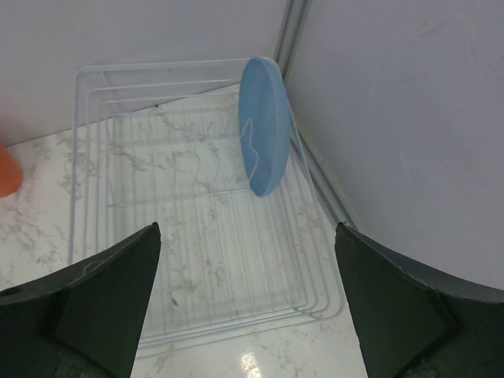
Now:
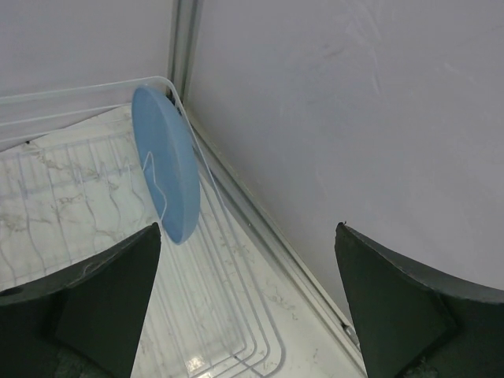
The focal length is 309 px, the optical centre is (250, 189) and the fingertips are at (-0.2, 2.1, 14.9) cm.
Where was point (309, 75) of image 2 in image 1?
[404, 55]
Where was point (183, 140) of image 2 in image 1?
[283, 106]
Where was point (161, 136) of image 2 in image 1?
[262, 102]
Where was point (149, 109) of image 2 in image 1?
[257, 78]
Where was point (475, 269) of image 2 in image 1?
out of view
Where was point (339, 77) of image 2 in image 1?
[434, 54]
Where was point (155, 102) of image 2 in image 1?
[265, 70]
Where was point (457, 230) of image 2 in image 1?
out of view
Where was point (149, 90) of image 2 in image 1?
[261, 60]
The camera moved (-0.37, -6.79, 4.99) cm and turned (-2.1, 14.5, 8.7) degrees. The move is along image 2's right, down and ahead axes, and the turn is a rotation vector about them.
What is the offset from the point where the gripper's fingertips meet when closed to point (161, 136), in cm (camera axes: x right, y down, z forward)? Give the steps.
Match in image 1: (262, 102)
Lens distortion: small
Without the rotation = (262, 102) rotated by (2.1, -14.5, -8.7) degrees = (168, 92)
Shift in y = 92 - 136 = -44 px
Pixels from centre = 92 - 189 = -97 px
Depth = (focal length · move down - pixels from centre · move ahead) / shift = (309 · (-6.79) - (-97) · 4.99) / (-44) = (-2098.11 - (-484.03)) / (-44) = -1614.08 / (-44) = 36.7 cm
Right of the camera = (x - centre x) · depth / focal length = (161 - 250) · 36.7 / 309 = -10.6 cm
Down from the camera = (y - centre y) · depth / focal length = (136 - 189) · 36.7 / 309 = -6.3 cm
From the fingertips = (right, down, depth) - fingertips = (-10.6, -6.3, 36.7) - (-0.2, 2.1, 14.9) = (-10.4, -8.4, 21.8) cm
Between the fingers? no
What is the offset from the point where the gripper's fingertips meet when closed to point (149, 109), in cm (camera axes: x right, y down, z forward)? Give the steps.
Match in image 1: (257, 78)
Lens distortion: small
Without the rotation = (257, 78) rotated by (2.1, -14.5, -8.7) degrees = (158, 67)
Shift in y = 67 - 109 = -42 px
Pixels from centre = 67 - 189 = -122 px
Depth = (focal length · move down - pixels from centre · move ahead) / shift = (309 · (-6.79) - (-122) · 4.99) / (-42) = (-2098.11 - (-608.78)) / (-42) = -1489.33 / (-42) = 35.5 cm
Right of the camera = (x - centre x) · depth / focal length = (149 - 250) · 35.5 / 309 = -11.6 cm
Down from the camera = (y - centre y) · depth / focal length = (109 - 189) · 35.5 / 309 = -9.2 cm
From the fingertips = (right, down, depth) - fingertips = (-11.6, -9.2, 35.5) - (-0.2, 2.1, 14.9) = (-11.4, -11.3, 20.6) cm
Between the fingers? no
